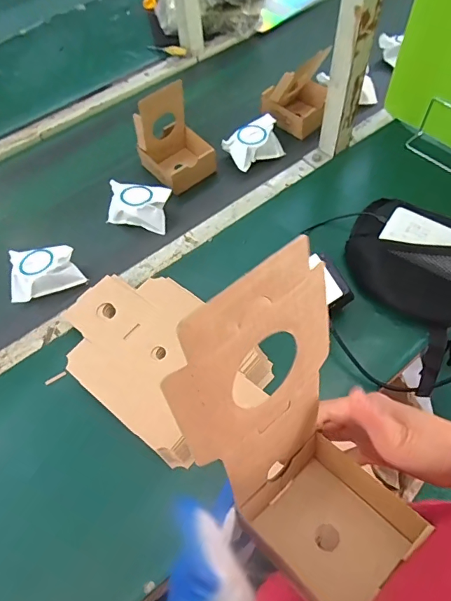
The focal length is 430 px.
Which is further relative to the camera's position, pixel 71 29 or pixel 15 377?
pixel 71 29

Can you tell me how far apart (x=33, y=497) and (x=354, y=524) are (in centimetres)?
37.3

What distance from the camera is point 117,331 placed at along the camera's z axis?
610 mm

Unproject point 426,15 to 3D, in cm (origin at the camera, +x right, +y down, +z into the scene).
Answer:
(25.3, -35.7, 54.1)

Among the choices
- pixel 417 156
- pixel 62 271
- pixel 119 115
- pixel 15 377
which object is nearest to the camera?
pixel 15 377

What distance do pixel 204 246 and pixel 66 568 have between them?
46.5 centimetres

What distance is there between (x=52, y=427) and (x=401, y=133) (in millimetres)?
795

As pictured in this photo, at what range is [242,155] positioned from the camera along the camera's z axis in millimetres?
791

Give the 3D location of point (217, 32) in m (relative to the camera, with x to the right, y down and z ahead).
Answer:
(-0.020, -0.668, 1.074)

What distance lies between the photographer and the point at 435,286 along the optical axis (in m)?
0.622

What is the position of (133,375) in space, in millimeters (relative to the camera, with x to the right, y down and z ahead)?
(-123, 100, 575)

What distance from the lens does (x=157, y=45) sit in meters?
1.065

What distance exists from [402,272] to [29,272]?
567mm

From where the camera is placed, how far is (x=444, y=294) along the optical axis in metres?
0.612

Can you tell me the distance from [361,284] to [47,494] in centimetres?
50.0

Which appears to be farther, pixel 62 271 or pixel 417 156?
pixel 417 156

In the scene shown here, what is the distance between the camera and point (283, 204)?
764 mm

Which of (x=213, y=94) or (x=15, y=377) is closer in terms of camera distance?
(x=15, y=377)

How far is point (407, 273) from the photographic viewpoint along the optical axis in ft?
2.094

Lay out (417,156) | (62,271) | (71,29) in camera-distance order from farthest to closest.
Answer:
(71,29) → (417,156) → (62,271)

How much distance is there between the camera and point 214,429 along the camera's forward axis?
249 mm

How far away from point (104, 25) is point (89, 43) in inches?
3.03

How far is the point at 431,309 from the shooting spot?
1.983 ft
